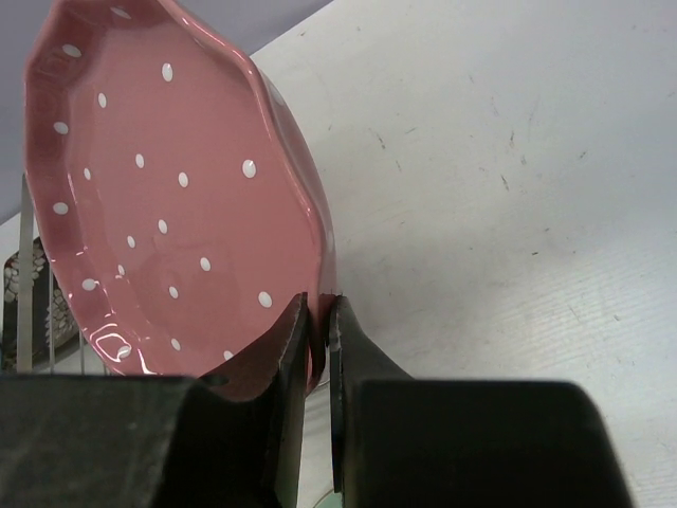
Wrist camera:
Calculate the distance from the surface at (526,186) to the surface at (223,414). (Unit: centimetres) ~36.3 cm.
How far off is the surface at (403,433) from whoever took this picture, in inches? ~1.3 in.
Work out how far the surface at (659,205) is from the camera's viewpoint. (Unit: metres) ~0.306 m.
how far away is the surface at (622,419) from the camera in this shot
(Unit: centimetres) ~3.2 cm.
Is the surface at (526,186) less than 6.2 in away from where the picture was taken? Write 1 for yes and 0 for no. 0
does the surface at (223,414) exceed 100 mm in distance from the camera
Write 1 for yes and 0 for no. 0
